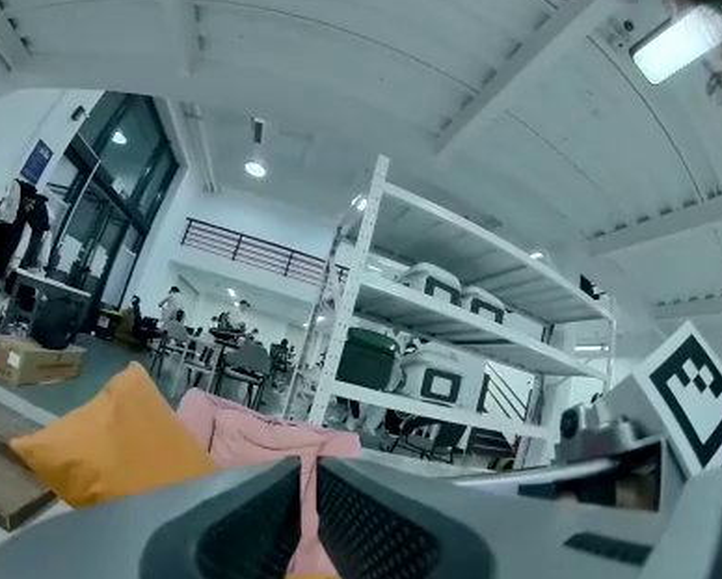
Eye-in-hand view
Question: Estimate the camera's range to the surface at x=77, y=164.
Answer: Close to 8.7 feet.

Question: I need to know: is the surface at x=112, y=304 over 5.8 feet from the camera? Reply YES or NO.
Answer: YES

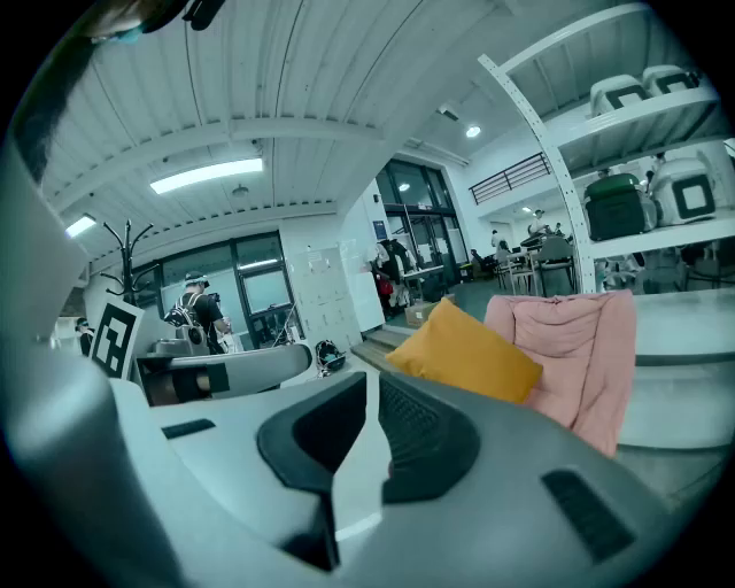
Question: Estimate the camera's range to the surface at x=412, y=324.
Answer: Close to 8.5 feet.

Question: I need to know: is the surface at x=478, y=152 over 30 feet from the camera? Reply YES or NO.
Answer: NO

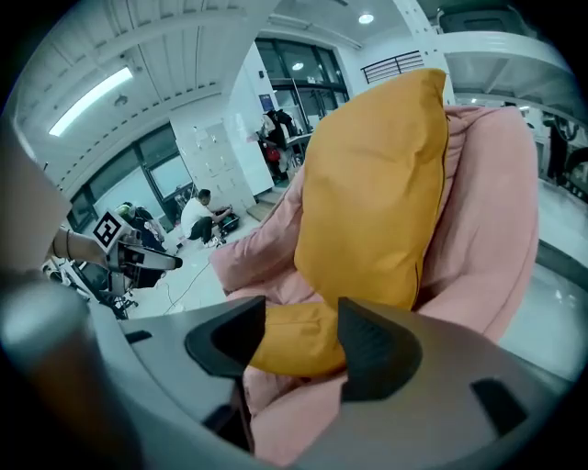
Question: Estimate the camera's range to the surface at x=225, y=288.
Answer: Close to 1.5 feet.

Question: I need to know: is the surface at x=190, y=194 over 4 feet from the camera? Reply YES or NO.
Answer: YES

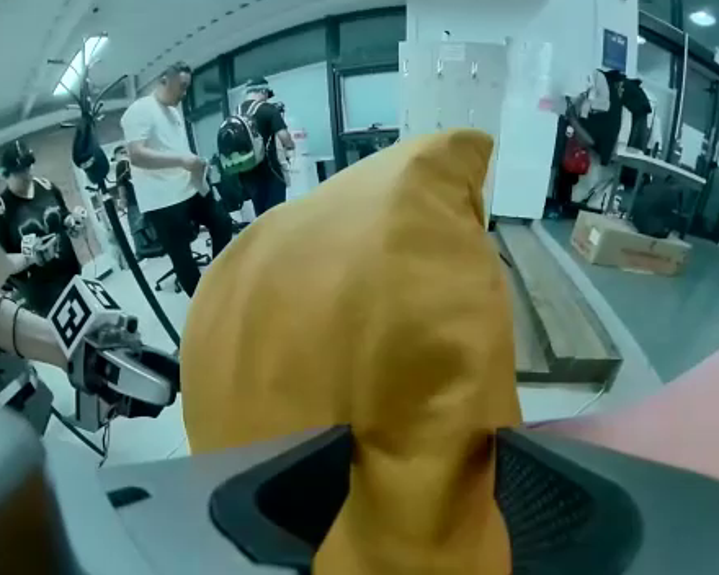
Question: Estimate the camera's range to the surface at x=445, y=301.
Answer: Close to 0.3 feet.

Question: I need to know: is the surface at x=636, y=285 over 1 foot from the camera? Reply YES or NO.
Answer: YES

